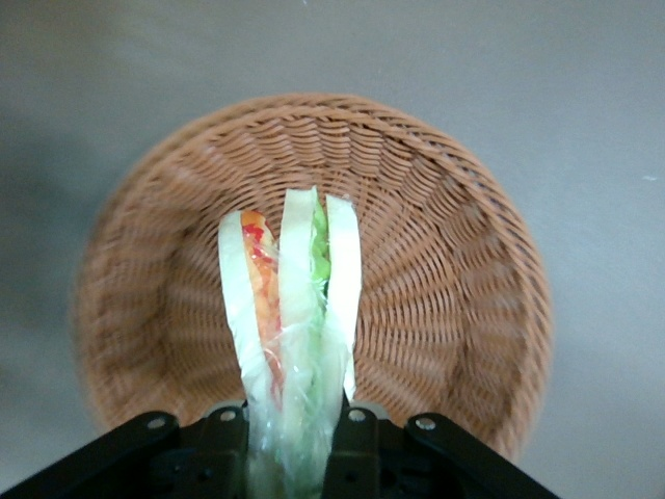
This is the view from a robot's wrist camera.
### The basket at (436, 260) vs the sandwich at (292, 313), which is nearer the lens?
The sandwich

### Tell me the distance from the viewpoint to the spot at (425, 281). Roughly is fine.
Approx. 28 centimeters

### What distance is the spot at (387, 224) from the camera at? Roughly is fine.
Approx. 27 centimeters

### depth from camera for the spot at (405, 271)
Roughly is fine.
Approx. 28 centimeters

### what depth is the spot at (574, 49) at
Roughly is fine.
Approx. 27 centimeters

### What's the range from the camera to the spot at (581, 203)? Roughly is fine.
Approx. 28 centimeters

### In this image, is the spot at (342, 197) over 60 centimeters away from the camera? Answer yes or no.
No

